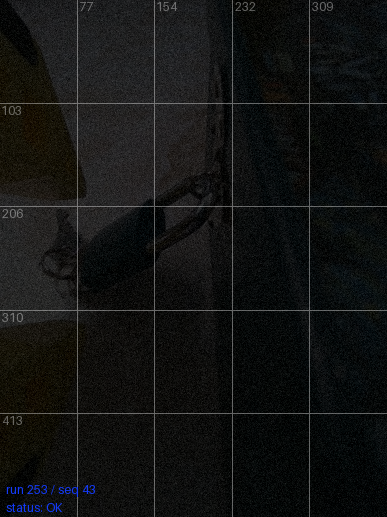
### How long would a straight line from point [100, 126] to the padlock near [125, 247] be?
Around 12.0 centimeters, point to point.

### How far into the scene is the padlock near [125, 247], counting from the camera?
Roughly 9.0 centimeters from the viewpoint.

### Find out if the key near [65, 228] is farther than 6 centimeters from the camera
Yes.

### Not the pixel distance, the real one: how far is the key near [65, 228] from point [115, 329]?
About 5.2 centimeters apart.

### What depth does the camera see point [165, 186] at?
The camera is 14.6 centimeters from point [165, 186].

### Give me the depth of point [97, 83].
It's about 21.5 centimeters away.

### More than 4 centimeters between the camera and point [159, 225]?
Yes.

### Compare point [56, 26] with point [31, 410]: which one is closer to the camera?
I'd say point [31, 410].

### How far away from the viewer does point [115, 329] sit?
The depth is 10.2 centimeters.

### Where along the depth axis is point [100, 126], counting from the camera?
The depth is 18.0 centimeters.

